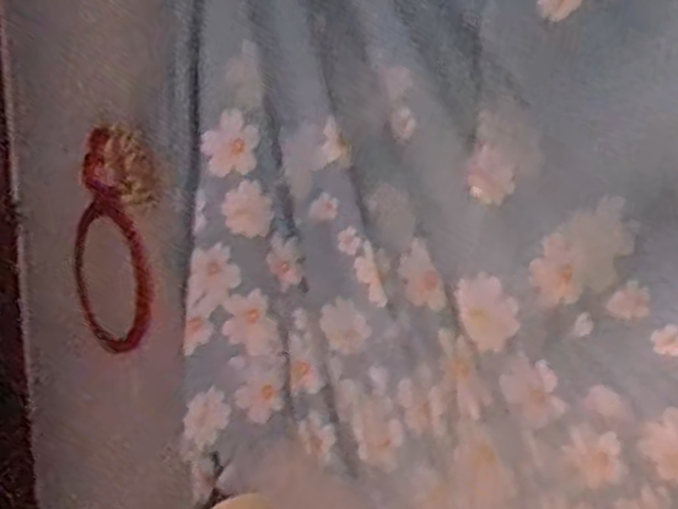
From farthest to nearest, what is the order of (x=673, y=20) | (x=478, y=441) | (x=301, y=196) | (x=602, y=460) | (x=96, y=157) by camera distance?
1. (x=96, y=157)
2. (x=301, y=196)
3. (x=478, y=441)
4. (x=602, y=460)
5. (x=673, y=20)

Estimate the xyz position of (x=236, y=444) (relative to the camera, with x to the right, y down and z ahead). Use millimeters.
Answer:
(-100, 185, 767)

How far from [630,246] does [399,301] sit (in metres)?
0.198

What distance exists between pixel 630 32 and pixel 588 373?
8.08 inches

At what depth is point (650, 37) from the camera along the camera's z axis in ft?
1.426

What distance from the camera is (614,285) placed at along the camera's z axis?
0.459 meters

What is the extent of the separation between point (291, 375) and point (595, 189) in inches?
13.57

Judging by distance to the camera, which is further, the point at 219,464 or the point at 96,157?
the point at 96,157

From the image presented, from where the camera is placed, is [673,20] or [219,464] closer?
[673,20]

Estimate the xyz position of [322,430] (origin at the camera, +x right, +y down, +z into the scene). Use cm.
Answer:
(-1.4, 15.5, 68.8)

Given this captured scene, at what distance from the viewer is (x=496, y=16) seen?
506 millimetres

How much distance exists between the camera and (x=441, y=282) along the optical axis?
0.556 m

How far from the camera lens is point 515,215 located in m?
0.511

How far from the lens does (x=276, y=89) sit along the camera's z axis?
0.679 metres

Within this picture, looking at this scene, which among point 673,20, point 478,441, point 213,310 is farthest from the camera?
point 213,310

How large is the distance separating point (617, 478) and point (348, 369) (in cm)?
23.3

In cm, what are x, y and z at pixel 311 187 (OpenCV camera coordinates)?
(-2.3, -5.5, 64.9)

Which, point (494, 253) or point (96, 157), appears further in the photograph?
point (96, 157)

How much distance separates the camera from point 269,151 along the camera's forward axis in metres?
0.695

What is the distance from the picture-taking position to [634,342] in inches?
17.68

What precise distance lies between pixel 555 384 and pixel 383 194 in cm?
19.6

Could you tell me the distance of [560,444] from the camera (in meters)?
0.503

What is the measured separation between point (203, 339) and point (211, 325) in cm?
1.6
